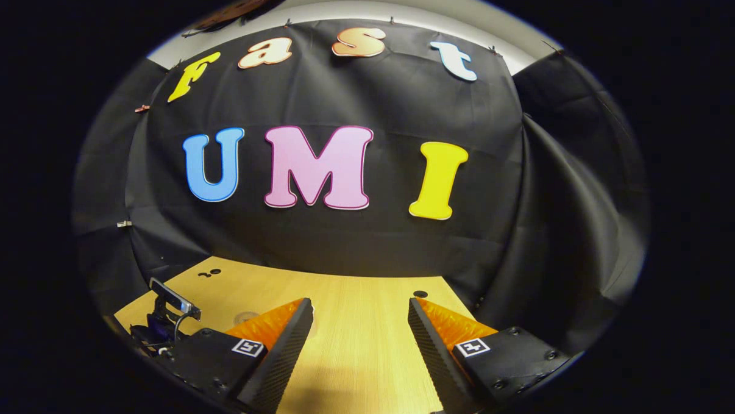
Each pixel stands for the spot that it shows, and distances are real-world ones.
Q: Please give distance of point (297,211) from point (511,185).
A: Somewhere around 83.9 cm.
Q: Estimate the distance from the camera to point (427,201).
A: Looks like 65.0 cm.
Q: Looking from the camera, how much further away is point (511,185) than point (264,110)?
A: Point (511,185) is 12.0 cm farther back.
Q: please estimate depth for point (287,89)
A: That's 51.4 cm.
Q: Report the depth value at point (288,171).
A: Roughly 59.0 cm.
Q: depth check: point (362,271) vs point (297,211), which is farther
A: Point (362,271) is further.
